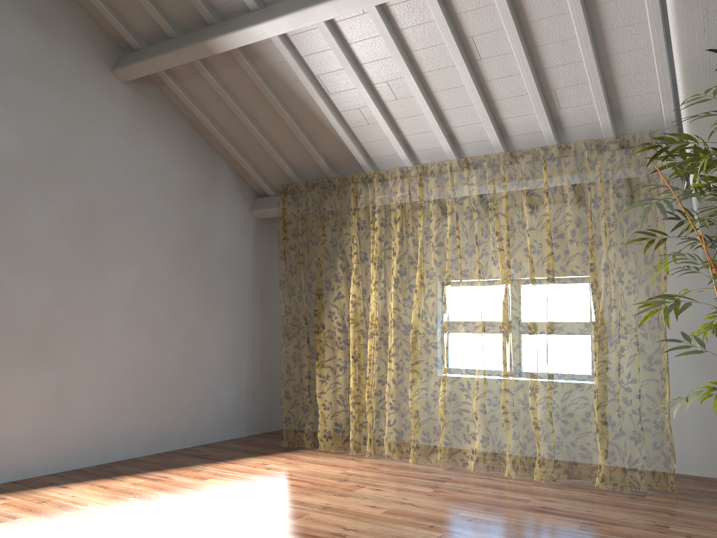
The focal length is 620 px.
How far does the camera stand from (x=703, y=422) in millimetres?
4910

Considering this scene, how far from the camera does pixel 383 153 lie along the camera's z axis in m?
5.68

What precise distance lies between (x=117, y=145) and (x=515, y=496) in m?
4.18

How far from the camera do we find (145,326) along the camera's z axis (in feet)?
17.9

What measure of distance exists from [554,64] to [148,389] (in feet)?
13.8

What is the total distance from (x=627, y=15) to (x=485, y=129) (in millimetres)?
1367

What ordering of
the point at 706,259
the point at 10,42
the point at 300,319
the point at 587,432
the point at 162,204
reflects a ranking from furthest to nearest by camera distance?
1. the point at 300,319
2. the point at 587,432
3. the point at 162,204
4. the point at 706,259
5. the point at 10,42

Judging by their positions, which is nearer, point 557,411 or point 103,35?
point 103,35

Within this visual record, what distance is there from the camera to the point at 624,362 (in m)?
10.6

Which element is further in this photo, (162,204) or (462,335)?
(462,335)

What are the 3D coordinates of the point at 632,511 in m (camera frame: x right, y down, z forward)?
(1.71, 1.51, 3.87)

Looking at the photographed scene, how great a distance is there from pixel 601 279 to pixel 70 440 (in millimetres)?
8560

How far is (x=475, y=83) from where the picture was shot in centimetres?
464

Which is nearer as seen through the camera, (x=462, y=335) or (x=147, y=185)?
(x=147, y=185)

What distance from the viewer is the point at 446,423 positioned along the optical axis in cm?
1343

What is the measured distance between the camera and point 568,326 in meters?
12.1

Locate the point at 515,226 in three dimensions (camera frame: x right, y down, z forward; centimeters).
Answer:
(326, -88, 1286)

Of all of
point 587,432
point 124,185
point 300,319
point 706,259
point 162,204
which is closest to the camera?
point 706,259

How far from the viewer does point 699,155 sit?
349 centimetres

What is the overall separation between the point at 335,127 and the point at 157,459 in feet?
10.6

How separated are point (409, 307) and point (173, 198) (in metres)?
9.48

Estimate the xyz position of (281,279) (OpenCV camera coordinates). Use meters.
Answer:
(-2.11, 0.28, 17.10)

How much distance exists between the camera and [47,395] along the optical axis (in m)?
4.65
